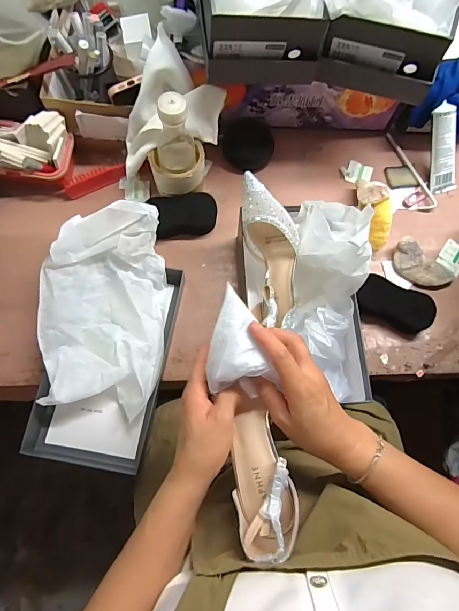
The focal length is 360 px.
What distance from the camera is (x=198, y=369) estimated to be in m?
0.38

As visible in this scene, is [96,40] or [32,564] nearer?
[96,40]

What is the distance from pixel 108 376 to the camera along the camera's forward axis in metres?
0.52

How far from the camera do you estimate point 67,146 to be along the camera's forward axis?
0.61 m

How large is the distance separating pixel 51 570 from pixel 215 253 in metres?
1.06

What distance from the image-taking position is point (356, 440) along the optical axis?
14.14 inches

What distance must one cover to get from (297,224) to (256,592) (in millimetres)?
437

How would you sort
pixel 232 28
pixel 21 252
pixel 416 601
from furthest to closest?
pixel 21 252 → pixel 232 28 → pixel 416 601

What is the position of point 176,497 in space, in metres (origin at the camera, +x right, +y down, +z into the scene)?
(-0.050, 0.183, 0.347)

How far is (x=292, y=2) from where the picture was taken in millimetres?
427

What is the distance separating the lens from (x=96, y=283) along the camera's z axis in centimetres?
56.7

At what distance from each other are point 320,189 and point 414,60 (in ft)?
0.73

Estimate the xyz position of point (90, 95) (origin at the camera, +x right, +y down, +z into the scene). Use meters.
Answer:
(-0.243, -0.367, 0.637)

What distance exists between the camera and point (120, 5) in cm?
65.8

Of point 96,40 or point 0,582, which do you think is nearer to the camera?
point 96,40

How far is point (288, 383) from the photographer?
1.141 ft

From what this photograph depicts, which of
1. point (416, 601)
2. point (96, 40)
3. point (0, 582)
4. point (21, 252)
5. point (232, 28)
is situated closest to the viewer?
point (416, 601)

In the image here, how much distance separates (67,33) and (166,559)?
2.675ft

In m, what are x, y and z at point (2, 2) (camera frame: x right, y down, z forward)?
(-0.329, -0.440, 0.530)

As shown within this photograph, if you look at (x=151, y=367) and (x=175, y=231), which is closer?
(x=151, y=367)

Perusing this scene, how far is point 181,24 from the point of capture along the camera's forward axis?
0.55 m

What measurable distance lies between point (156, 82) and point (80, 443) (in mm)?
542

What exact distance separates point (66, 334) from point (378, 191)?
21.60 inches
